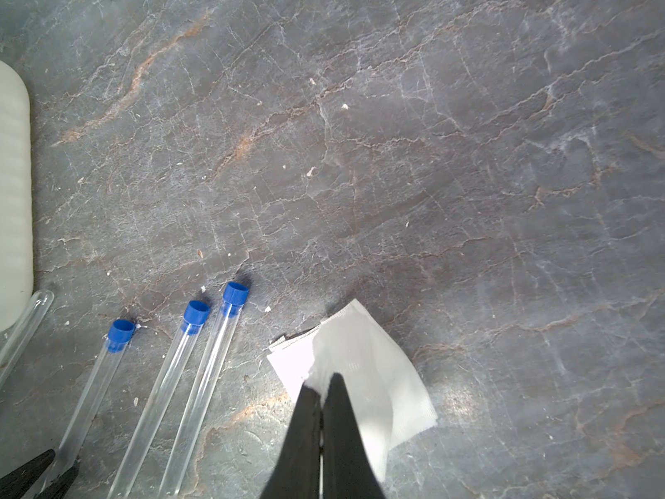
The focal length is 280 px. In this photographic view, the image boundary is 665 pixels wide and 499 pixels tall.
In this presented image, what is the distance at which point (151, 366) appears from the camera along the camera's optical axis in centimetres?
21.5

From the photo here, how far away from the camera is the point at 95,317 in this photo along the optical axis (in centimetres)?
22.4

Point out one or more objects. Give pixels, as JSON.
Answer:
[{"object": "white cloth", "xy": [380, 358]}]

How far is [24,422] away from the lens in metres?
0.236

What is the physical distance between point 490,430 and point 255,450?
6.08 inches

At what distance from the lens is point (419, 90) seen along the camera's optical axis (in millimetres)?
183

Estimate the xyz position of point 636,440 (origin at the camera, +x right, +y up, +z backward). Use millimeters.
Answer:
(165, -97, -163)

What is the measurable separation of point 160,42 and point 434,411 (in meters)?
0.325

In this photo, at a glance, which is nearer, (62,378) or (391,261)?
(391,261)

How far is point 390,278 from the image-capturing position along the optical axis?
185 millimetres

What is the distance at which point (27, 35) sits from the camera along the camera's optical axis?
0.241m

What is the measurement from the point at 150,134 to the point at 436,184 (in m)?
0.222

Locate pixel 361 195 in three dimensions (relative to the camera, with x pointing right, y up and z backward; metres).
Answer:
(0.019, 0.034, -0.188)

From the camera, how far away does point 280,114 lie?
19.8 centimetres

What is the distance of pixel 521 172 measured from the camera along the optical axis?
17.3cm

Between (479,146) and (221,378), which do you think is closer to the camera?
(479,146)

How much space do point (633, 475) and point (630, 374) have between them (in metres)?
0.050
